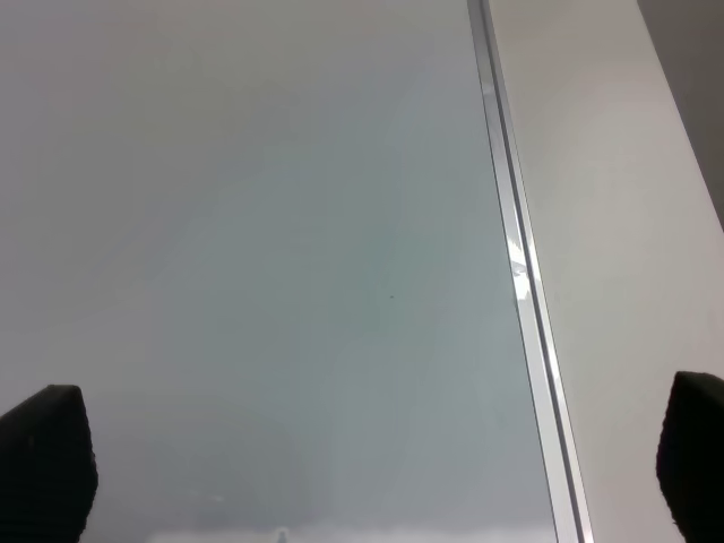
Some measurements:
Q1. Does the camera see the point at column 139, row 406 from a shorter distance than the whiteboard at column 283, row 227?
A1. yes

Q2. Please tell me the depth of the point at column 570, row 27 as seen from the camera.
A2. 61.7 cm from the camera.

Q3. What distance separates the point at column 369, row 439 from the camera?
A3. 38.9 cm from the camera.

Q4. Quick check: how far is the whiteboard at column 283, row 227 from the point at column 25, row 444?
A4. About 37.2 cm apart.

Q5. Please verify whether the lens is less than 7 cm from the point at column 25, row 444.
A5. no

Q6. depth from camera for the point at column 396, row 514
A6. Its depth is about 36.6 cm.

